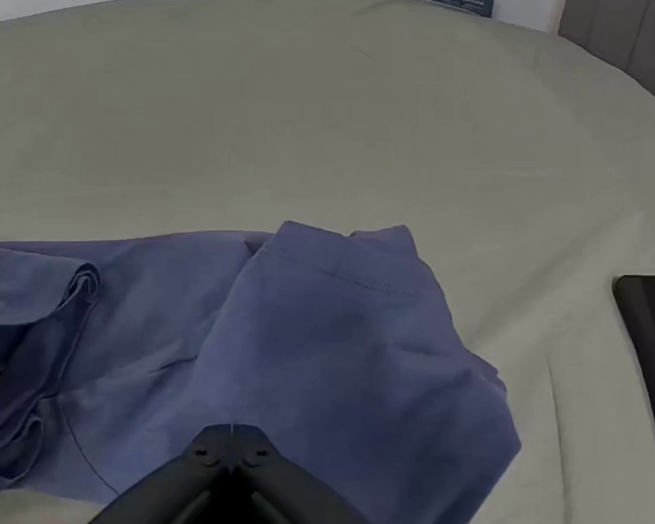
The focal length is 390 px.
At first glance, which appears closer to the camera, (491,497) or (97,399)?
(97,399)

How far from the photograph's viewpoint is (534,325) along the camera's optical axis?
0.229m

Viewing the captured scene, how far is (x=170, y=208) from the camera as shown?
0.255 meters

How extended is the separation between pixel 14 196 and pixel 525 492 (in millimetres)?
402

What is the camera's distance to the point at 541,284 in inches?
9.88

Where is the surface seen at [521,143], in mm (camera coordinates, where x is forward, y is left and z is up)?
(368, -204, 117)

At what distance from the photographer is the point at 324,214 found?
26.7 cm

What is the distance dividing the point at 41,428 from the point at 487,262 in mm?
273

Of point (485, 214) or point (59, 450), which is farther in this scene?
point (485, 214)

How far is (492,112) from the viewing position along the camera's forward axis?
1.329 feet

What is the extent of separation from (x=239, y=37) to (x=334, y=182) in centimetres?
35.6

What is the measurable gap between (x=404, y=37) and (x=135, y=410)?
622 mm

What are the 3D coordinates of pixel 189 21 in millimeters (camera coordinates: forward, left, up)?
(553, 214, 411)

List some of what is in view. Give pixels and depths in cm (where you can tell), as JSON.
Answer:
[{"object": "bed", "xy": [218, 98], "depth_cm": 36.1}, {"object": "blue shirt", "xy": [149, 357]}]

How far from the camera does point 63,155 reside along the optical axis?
284 mm

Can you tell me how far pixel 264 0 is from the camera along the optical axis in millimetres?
676

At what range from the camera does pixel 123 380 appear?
5.36 inches

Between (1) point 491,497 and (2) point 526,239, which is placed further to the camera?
(2) point 526,239
